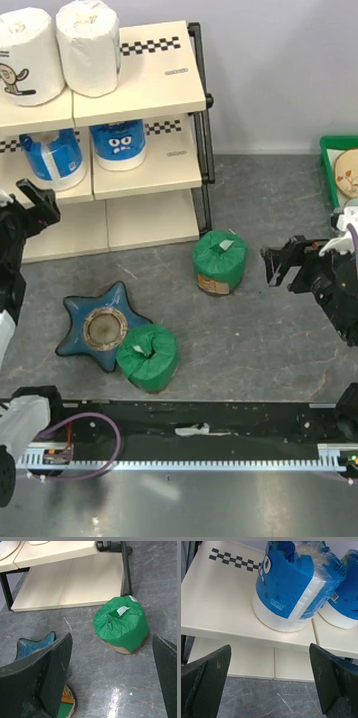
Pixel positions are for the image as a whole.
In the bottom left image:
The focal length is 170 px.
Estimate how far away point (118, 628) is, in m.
0.36
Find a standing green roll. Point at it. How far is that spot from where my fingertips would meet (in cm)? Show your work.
Where the fingertips would meet: pixel (111, 638), depth ~ 14.9 cm
Standing green roll: pixel (121, 623), depth ~ 36.9 cm
Ahead = object depth - fingertip depth = 36.9 - 14.9 = 22.0 cm
Right of the fingertips ~ 1.8 cm
Down from the fingertips ~ 0.0 cm
Straight-line distance = sqrt(ahead**2 + right**2 + down**2) = sqrt(22.0**2 + 1.8**2 + 0.0**2) = 22.1 cm
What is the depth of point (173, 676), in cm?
9.9
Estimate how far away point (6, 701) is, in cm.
5.9
